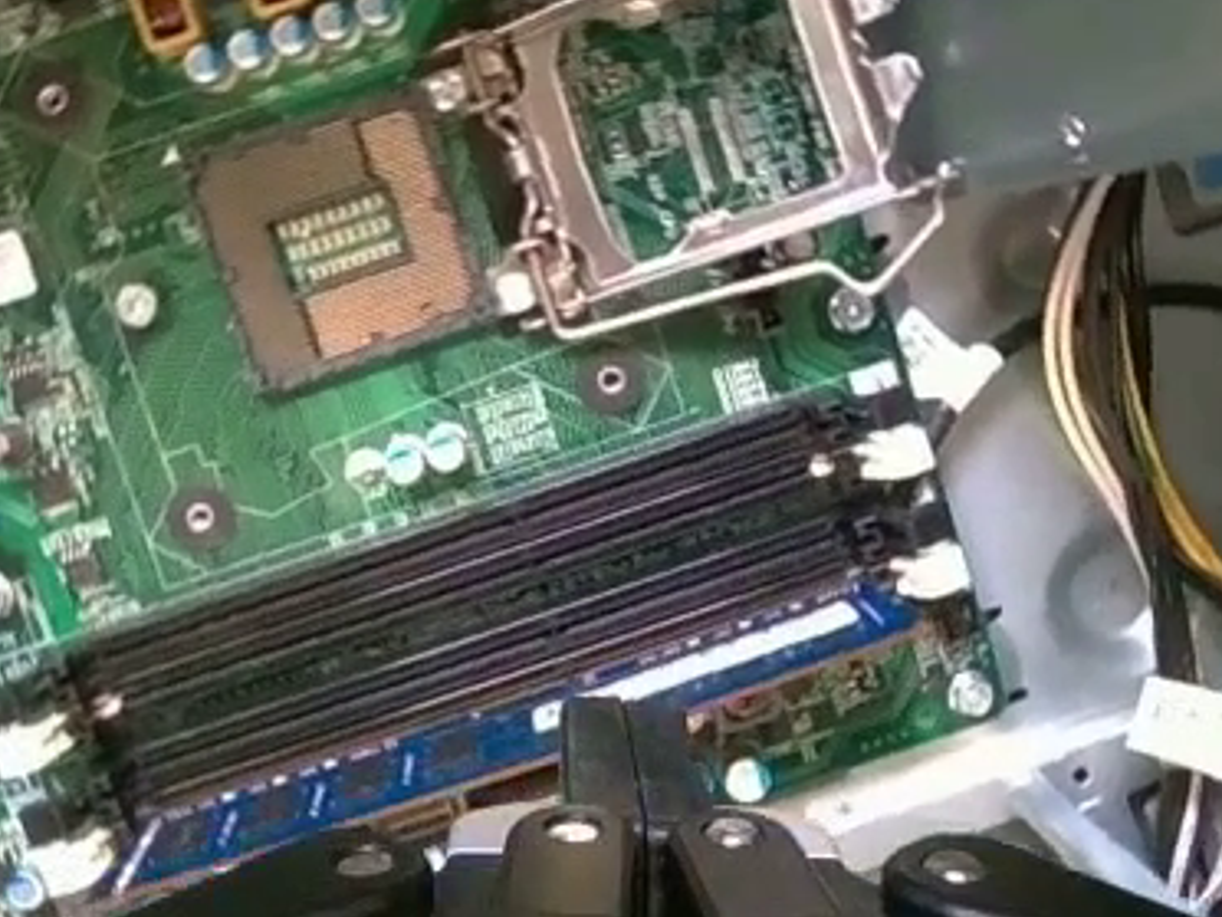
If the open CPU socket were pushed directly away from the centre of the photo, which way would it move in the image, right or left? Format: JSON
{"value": "left"}
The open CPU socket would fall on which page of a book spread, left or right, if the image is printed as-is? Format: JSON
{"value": "left"}
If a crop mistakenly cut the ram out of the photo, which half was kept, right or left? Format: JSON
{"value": "right"}
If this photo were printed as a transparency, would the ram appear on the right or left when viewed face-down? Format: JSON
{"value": "right"}
